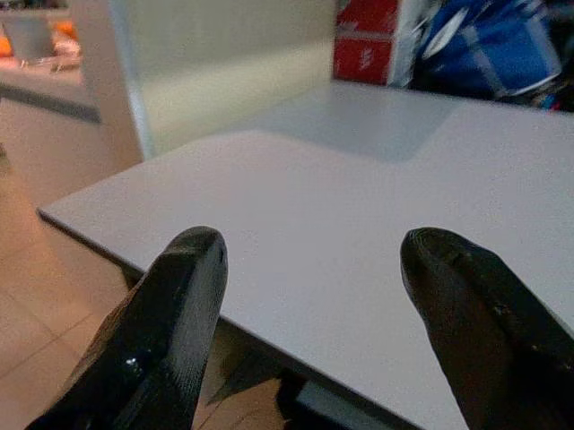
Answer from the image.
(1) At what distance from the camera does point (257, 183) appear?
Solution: 43.1 centimeters
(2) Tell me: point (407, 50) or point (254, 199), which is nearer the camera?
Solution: point (254, 199)
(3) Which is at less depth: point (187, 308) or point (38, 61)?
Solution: point (187, 308)
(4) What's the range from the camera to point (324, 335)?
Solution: 24.1 centimeters
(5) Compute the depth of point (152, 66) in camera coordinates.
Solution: 47.4 centimeters
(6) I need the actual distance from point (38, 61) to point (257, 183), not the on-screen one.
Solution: 65.7 centimeters
